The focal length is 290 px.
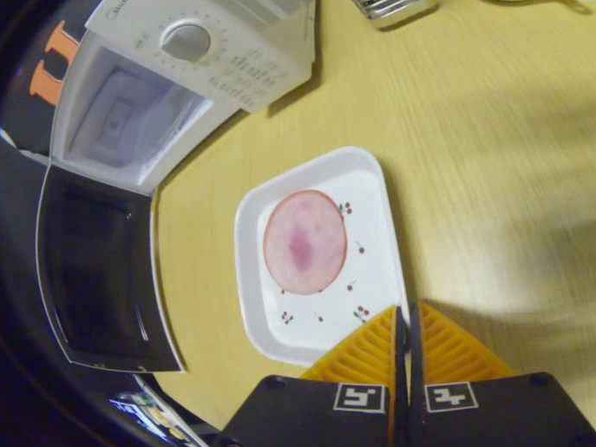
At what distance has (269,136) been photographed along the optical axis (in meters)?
0.275

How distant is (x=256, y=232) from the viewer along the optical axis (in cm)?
24.5

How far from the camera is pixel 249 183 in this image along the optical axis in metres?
0.280

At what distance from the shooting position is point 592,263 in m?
0.077

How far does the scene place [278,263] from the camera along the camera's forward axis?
221mm

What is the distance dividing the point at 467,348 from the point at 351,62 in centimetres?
27.2

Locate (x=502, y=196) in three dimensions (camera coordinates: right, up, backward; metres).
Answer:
(0.109, 0.015, -0.118)

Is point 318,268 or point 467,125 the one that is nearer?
point 467,125

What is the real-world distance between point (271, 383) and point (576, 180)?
0.584 feet

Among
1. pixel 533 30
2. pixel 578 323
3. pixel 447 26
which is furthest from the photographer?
pixel 447 26

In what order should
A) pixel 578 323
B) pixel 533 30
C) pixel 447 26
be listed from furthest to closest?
pixel 447 26, pixel 533 30, pixel 578 323

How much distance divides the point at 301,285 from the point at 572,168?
19.9 cm

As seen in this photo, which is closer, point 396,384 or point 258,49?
point 396,384

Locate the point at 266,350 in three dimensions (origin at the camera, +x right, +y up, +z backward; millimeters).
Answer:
(-34, -114, -203)

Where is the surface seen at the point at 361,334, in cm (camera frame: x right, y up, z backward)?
(2.5, -5.8, -11.6)

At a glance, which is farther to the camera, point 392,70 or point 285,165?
point 285,165

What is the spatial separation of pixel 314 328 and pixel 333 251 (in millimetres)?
67

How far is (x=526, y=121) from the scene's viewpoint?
110mm

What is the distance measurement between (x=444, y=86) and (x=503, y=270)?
0.147 meters

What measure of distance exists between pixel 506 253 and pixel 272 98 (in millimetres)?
261

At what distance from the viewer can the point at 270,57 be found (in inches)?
8.12

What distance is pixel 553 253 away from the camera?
0.094 metres

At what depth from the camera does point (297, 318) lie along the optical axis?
0.202 m
